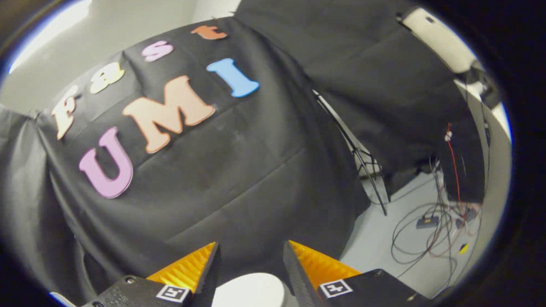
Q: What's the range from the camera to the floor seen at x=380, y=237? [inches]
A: About 23.7 in.
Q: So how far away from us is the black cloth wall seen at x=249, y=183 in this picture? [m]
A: About 0.651 m.
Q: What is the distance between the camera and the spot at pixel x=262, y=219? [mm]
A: About 625 mm.
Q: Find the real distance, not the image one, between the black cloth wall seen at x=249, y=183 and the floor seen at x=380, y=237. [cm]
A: About 66.3 cm.
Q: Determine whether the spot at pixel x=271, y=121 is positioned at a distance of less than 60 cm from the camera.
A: No.
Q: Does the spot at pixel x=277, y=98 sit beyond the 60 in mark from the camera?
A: No.
